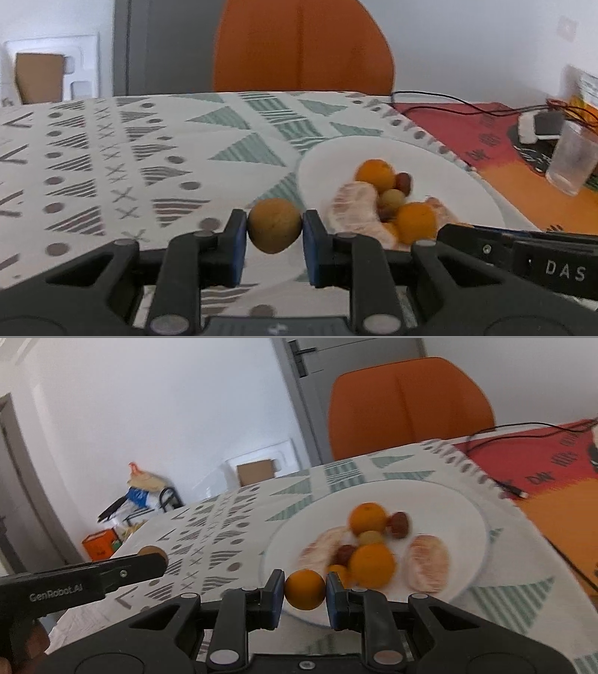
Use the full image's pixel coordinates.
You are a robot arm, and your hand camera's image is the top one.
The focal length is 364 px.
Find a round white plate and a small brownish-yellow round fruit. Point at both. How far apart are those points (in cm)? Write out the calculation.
Round white plate: pixel (465, 192), depth ≈ 34.4 cm
Small brownish-yellow round fruit: pixel (274, 225), depth ≈ 13.7 cm
Offset in the image plane ≈ 20.3 cm
Depth offset = 34.4 - 13.7 = 20.7 cm
Distance = √(offset in the image plane² + depth offset²) = √(20.3² + 20.7²) = 29.0 cm
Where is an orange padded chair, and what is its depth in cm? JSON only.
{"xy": [302, 37], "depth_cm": 85.9}
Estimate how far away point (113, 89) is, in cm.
159.9
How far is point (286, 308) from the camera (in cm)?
22.7
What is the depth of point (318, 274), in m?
0.099
